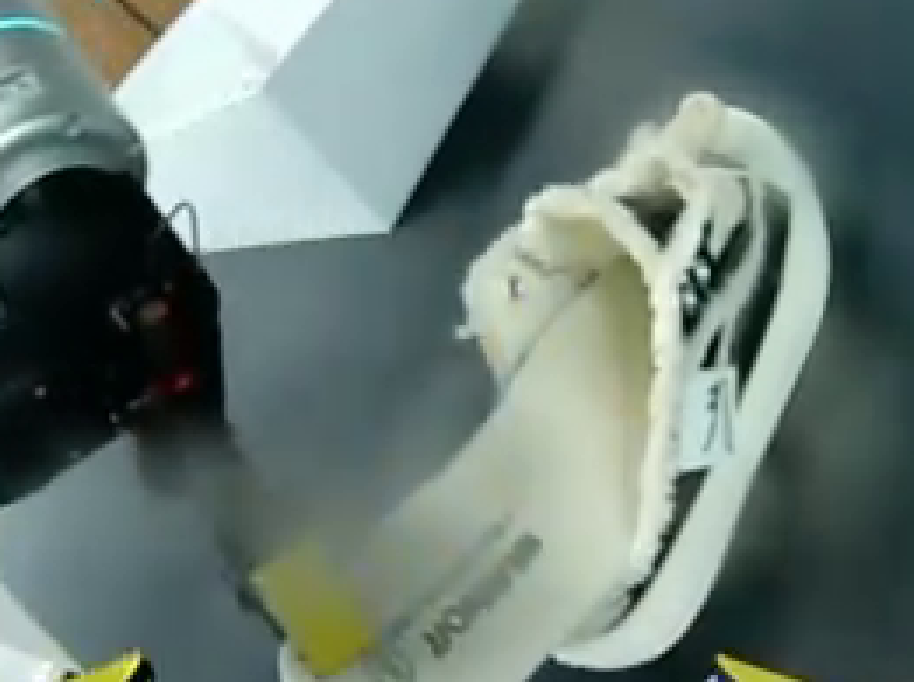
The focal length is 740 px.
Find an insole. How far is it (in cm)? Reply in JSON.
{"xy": [495, 561], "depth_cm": 22.9}
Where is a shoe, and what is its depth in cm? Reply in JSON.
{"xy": [716, 211], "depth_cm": 25.1}
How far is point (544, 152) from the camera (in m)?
0.456
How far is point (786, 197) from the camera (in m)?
0.283
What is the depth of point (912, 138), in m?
0.303
